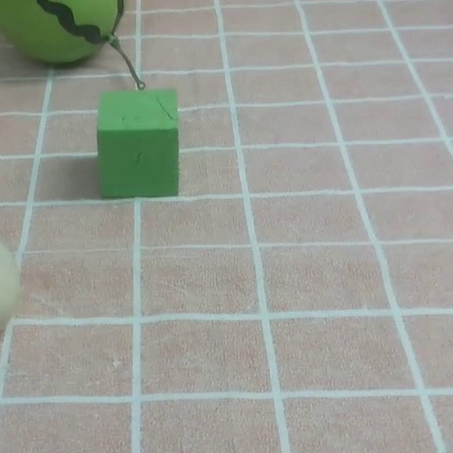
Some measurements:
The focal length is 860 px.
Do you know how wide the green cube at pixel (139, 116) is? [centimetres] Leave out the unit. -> 3.6
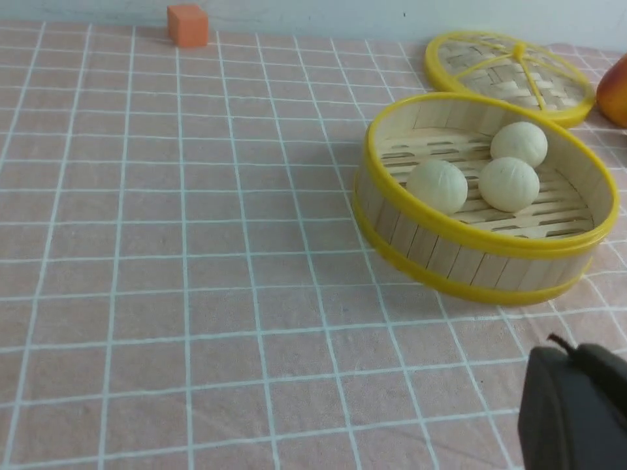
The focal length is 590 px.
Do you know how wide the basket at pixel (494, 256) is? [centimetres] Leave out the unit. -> 19.2
